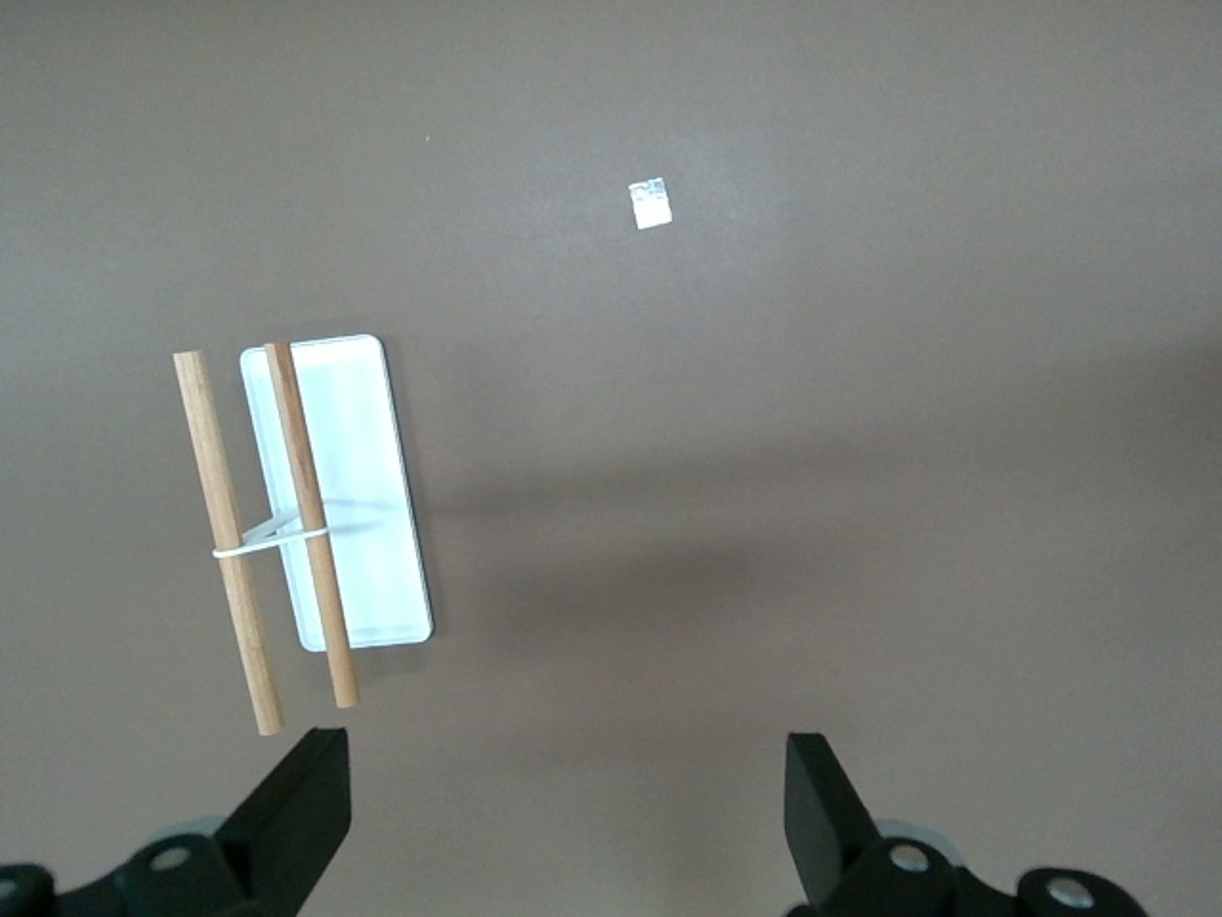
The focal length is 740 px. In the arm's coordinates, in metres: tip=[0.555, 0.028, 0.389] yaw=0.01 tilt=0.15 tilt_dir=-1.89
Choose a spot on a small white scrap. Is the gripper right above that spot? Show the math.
Small white scrap: at (652, 205)
Where the gripper would land: (628, 428)
Error right in the picture ≈ 0.019 m
Error up in the picture ≈ 0.160 m
Picture right, in the arm's axes = (cos(yaw), sin(yaw)) = (cos(0.01), sin(0.01)) = (1.000, 0.010)
Picture up, in the arm's axes = (-sin(yaw), cos(yaw)) = (-0.010, 1.000)
Move = error right × picture right + error up × picture up = 0.019 × (1.000, 0.010) + 0.160 × (-0.010, 1.000) = (0.017, 0.160) m
Goal = tip + move = (0.555, 0.028) + (0.017, 0.160) = (0.572, 0.188) m
Length of the move = √(0.017² + 0.160²) = 0.161 m
Lined up (within 0.02 m)? 0.161 ≥ 0.02, so no
